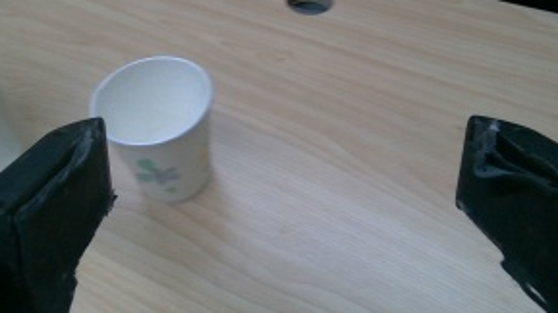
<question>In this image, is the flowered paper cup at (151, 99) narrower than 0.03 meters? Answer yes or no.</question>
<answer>no</answer>
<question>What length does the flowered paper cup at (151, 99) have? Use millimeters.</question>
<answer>It's 94 millimeters long.</answer>
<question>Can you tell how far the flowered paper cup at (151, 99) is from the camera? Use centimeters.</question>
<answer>I'd estimate 27.9 centimeters.</answer>
